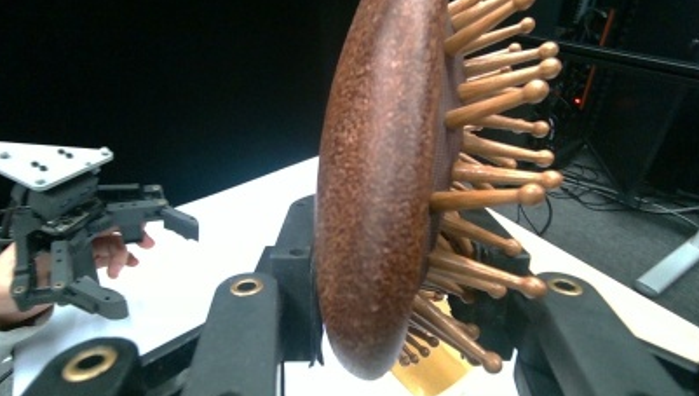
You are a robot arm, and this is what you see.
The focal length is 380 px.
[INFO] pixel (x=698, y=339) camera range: 39 cm
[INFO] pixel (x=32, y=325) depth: 36 cm
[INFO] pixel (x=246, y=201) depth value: 59 cm
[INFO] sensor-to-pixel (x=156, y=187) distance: 37 cm
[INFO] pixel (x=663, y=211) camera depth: 154 cm
